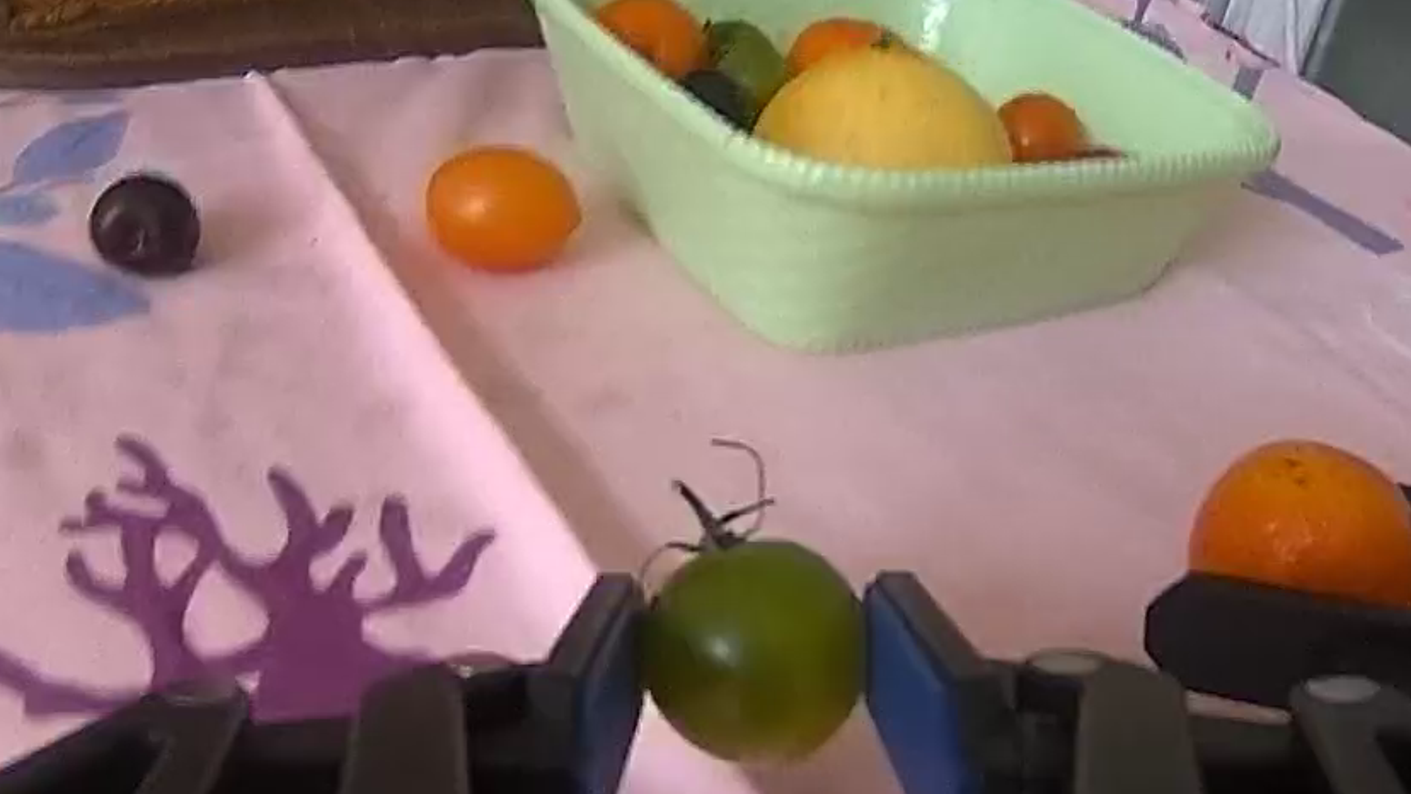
- To place the green tomato at column 747, row 646 at the dark plum, would a person move it down or up in the picture?
1. down
2. up
- 2. up
- Does the green tomato at column 747, row 646 appear to the left or to the right of the dark plum in the frame?
1. left
2. right
- 2. right
- When the light green basket at column 1013, row 232 is moved to the yellow fruit at column 880, row 108, is the motion up or down in the image?
1. up
2. down
- 1. up
- Pretend the robot grabs the dark plum and brings it to the yellow fruit at column 880, row 108. Does the gripper carry it left or right in the frame?
1. left
2. right
- 2. right
